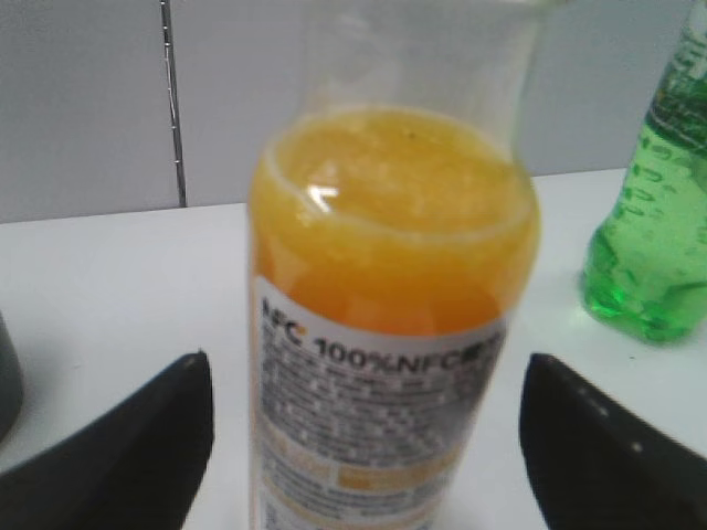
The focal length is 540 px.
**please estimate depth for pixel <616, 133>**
About 14.9 in.

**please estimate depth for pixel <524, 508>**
About 6.9 in.

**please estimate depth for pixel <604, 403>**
About 3.7 in.

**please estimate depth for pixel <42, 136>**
About 10.3 in.

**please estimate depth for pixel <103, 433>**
About 3.3 in.

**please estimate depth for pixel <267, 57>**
About 10.9 in.

